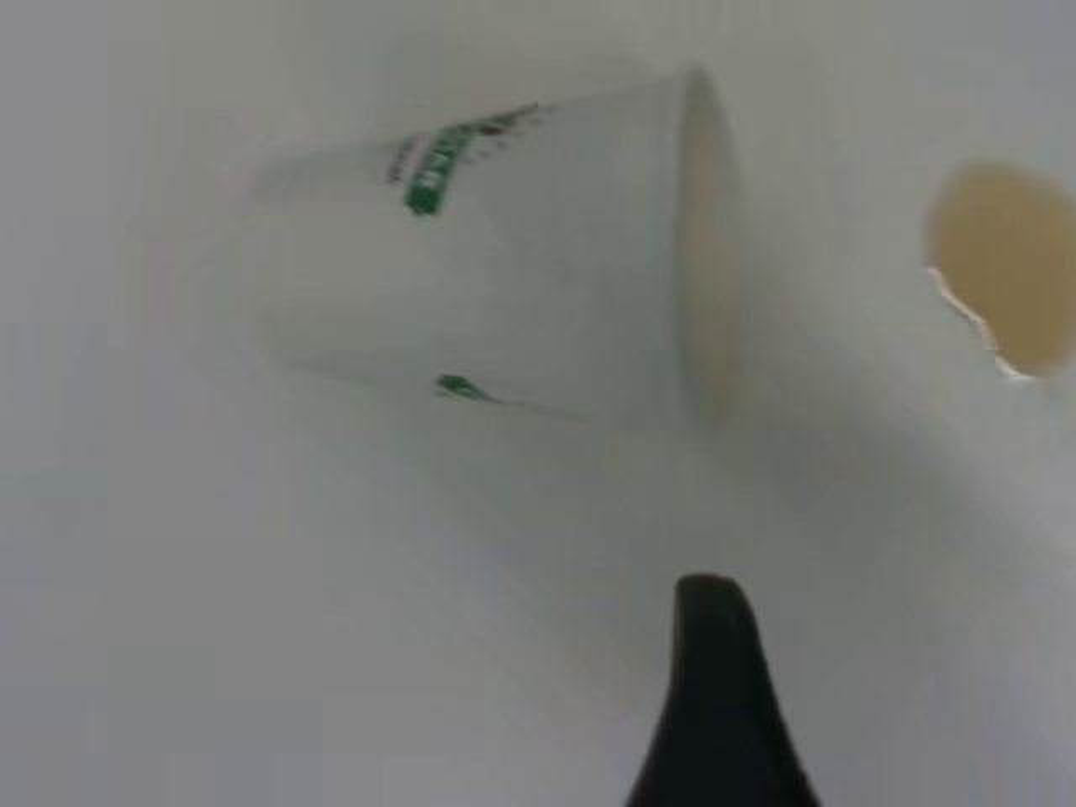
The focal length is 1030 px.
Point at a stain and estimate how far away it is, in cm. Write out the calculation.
Pixel: (1002, 219)
Endpoints: (1002, 163), (1002, 367)
Size in the image = 367 - 163 = 204 px
Real size ≈ 5.8 cm
Distance = focal length · real size / size in the image = 1030 · 5.8 / 204 = 29.3 cm
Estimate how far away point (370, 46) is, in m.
0.325
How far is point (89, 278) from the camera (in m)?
0.342
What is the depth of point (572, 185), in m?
0.223
